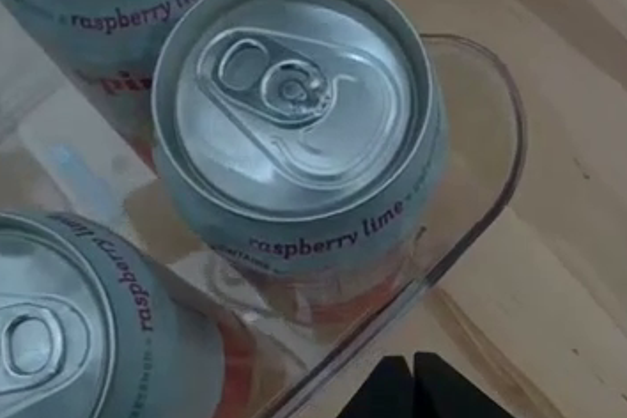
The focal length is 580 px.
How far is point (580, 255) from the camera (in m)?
0.230
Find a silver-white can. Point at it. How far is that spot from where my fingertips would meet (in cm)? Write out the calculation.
Where the fingertips would meet: at (400, 371), depth ≈ 10.9 cm
Silver-white can: at (300, 123), depth ≈ 10.4 cm
Ahead = object depth - fingertip depth = 10.4 - 10.9 = -0.5 cm
Right of the fingertips ≈ -1.9 cm
Down from the fingertips ≈ -4.6 cm
Total distance = √(ahead² + right² + down²) = √((-0.5)² + (-1.9)² + (-4.6)²) = 5.0 cm
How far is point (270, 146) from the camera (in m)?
0.104
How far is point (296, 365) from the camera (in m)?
0.223
